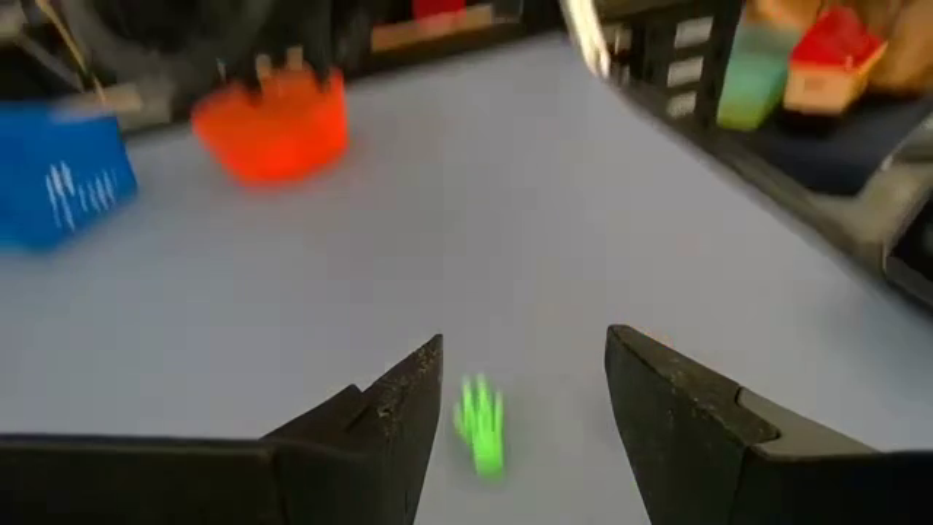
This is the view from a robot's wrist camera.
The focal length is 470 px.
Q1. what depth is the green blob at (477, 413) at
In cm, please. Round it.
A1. 18 cm

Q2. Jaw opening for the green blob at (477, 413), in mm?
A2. 18 mm

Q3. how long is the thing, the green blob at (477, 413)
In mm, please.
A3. 38 mm

